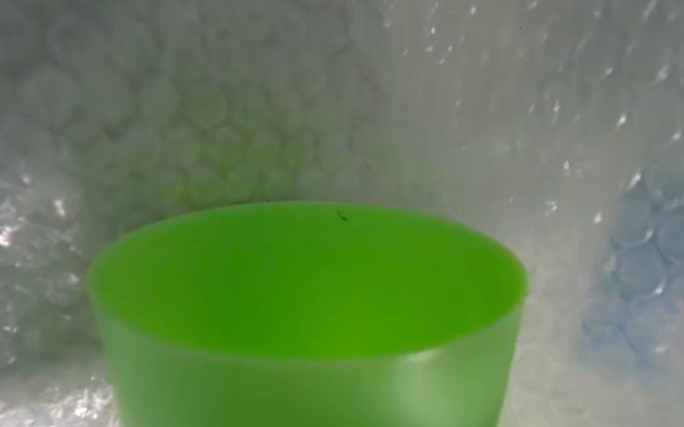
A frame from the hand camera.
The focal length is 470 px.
Q1. Does the spot at column 401, row 39 appear deeper in the image than the spot at column 56, row 49? Reply YES or NO.
A1. YES

Q2. Which object lies further away from the lens, the spot at column 337, row 10 or the spot at column 48, row 43? Answer in a sentence.
A2. When the spot at column 337, row 10 and the spot at column 48, row 43 are compared by camera distance, the farther is the spot at column 337, row 10.

Q3. I'd like the distance from the camera to the spot at column 164, row 76. Report lengths in inches. Answer in a sentence.
A3. From the viewpoint of this photo, the spot at column 164, row 76 is 4.7 in away.

